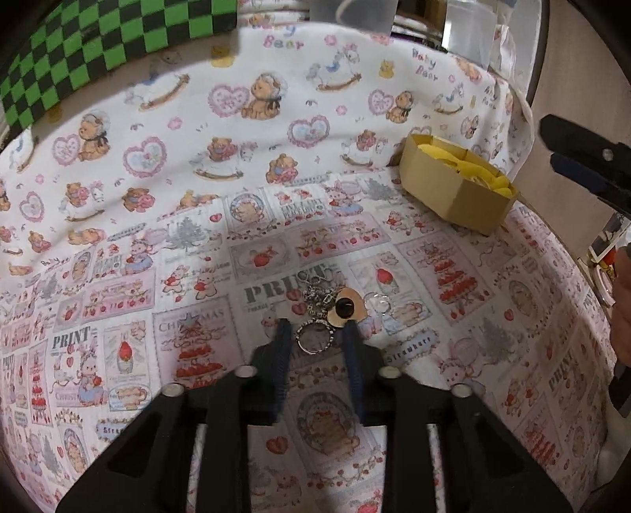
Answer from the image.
Q1. Camera-to-black stone seen at (347, 309) range? A rough figure will do.
A1. 137 mm

Q2. What's the range from the camera to point (475, 154)? A rough figure will do.
A2. 214 mm

Q3. For this image, determine the depth of point (253, 103). A rough figure will do.
A3. 141 mm

Q4. I want to know how far point (475, 154) is from point (457, 255). A rough figure will do.
A4. 150 mm

Q5. What's the z-distance of point (337, 196) from the camera? A rough figure will do.
A5. 201 mm

